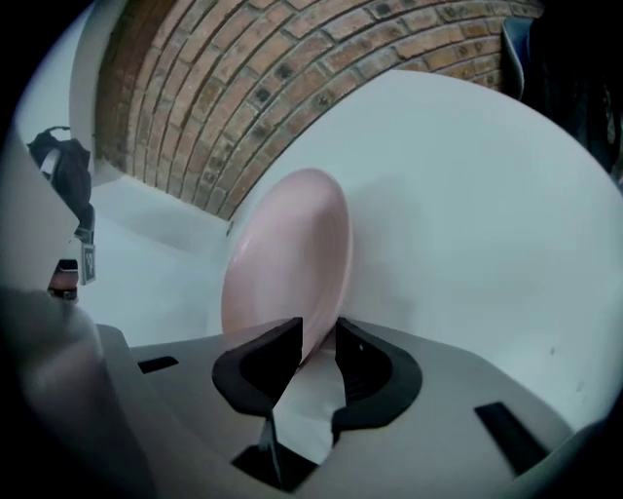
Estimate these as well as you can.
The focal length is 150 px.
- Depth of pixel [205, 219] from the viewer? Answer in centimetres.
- 54.4 cm, roughly.
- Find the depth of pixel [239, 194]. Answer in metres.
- Around 0.502 m.
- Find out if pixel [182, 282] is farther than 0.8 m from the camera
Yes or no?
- No.
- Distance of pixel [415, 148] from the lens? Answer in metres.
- Its depth is about 0.121 m.
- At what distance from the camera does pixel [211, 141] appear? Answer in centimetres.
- Looks like 32.1 cm.
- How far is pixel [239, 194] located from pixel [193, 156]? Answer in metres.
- Approximately 0.211 m.
